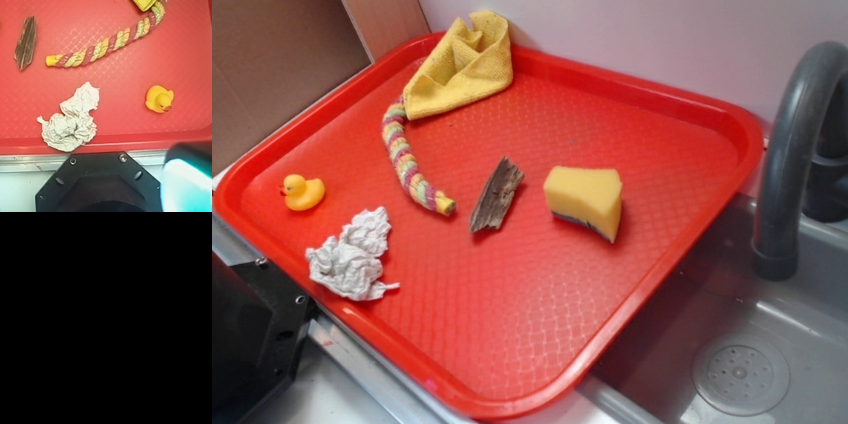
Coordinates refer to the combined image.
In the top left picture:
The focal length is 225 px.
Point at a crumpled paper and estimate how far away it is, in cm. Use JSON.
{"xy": [70, 120], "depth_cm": 26.8}
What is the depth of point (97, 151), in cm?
27.6
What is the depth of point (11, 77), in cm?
29.4
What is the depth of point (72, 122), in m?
0.266
